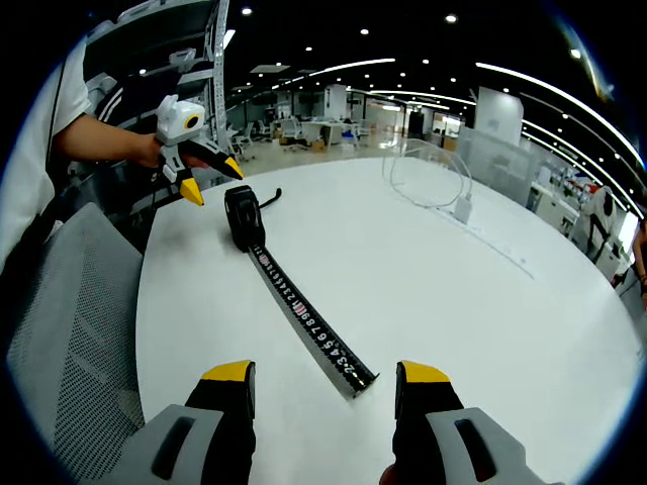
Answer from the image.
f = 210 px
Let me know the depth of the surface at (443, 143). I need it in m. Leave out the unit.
4.524

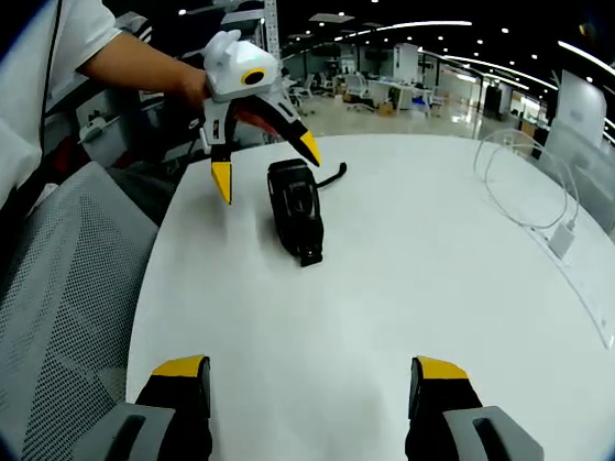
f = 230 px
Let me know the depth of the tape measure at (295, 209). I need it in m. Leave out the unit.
0.225

